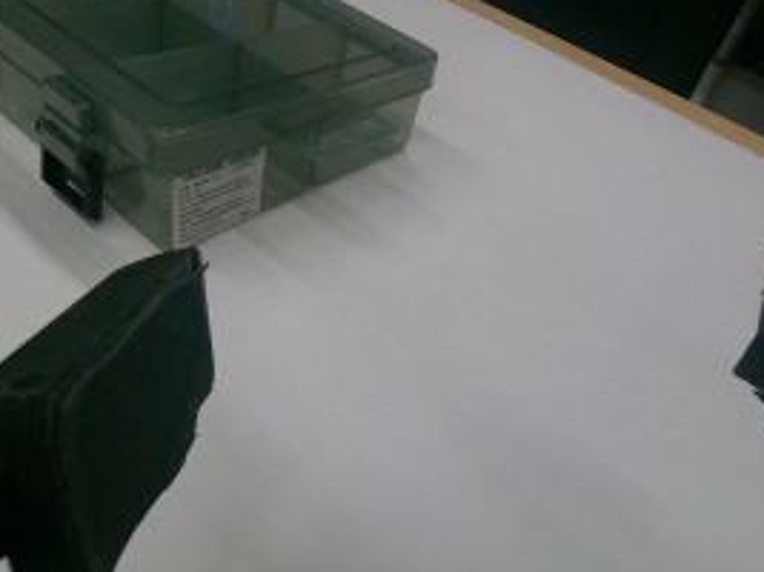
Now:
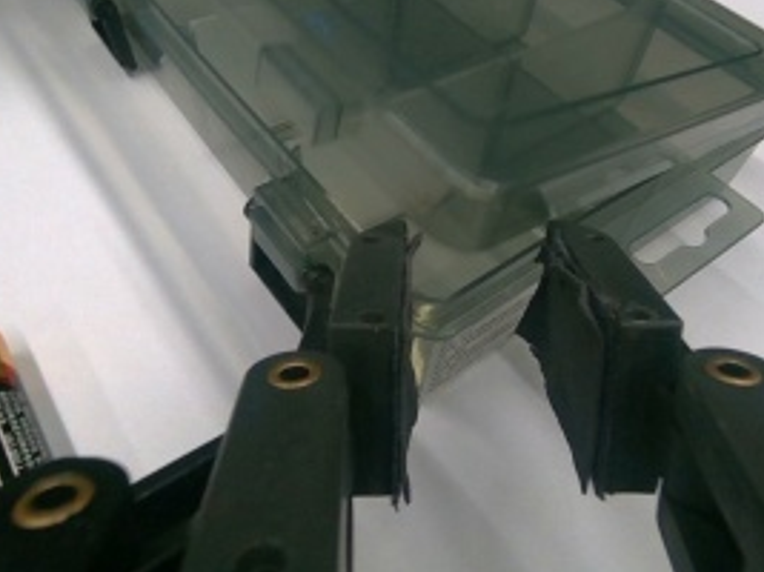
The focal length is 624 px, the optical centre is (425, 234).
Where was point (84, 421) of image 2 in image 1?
out of view
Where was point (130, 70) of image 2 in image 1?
out of view
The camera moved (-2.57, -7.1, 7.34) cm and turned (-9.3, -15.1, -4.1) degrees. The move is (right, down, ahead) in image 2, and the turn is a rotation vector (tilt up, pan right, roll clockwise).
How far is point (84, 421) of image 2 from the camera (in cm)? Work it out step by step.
In image 1: out of view, so can't triangulate
Depth by eye ≈ 12.9 cm
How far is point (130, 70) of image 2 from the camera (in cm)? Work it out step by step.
In image 1: out of view, so can't triangulate
Depth by eye ≈ 19.9 cm
